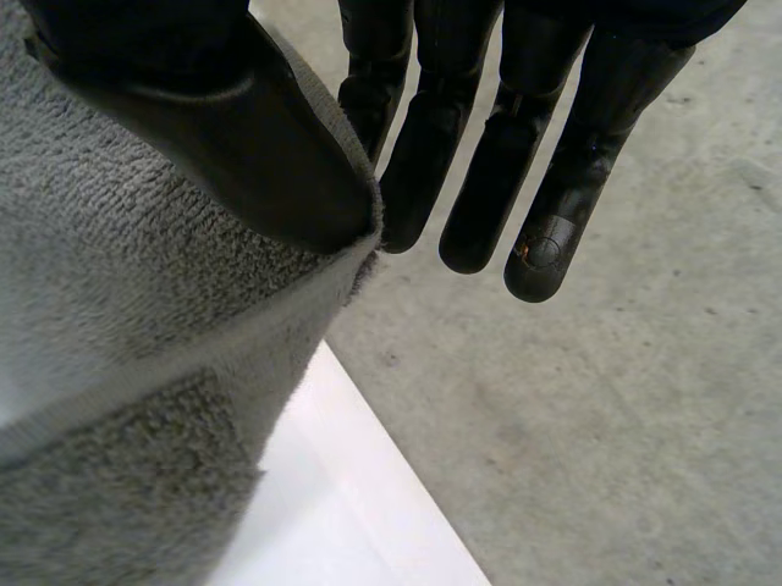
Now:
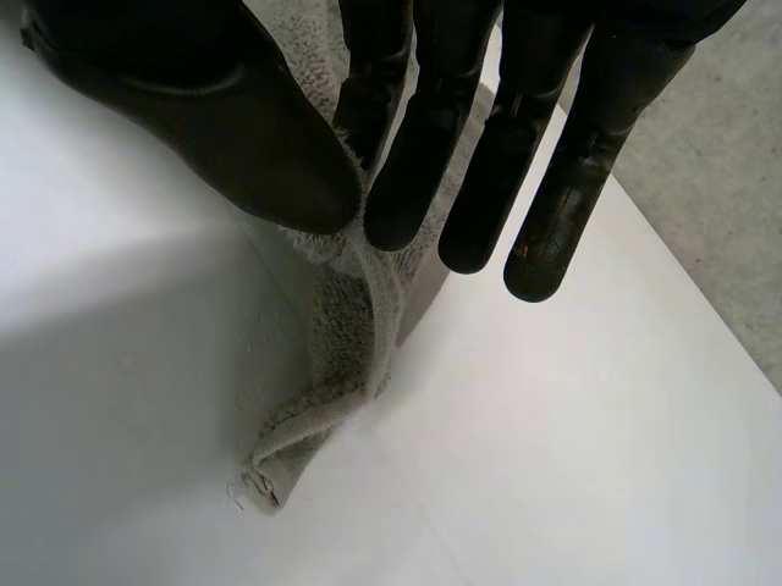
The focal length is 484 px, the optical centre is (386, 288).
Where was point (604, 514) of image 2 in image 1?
out of view
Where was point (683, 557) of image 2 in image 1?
out of view
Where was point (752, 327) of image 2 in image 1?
[478, 542]
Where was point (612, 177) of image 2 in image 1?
[370, 411]
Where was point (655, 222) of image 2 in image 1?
[404, 450]
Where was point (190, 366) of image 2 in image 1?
out of view
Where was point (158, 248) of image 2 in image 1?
out of view
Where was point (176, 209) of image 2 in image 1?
out of view
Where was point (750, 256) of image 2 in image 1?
[470, 483]
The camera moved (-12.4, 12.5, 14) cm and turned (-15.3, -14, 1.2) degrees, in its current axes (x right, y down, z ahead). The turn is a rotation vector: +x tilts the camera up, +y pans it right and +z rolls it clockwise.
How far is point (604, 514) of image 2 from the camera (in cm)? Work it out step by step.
In image 1: out of view, so can't triangulate
Estimated depth ~ 23.9 cm
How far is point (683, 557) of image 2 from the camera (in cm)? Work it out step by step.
In image 1: out of view, so can't triangulate
Estimated depth ~ 26.3 cm
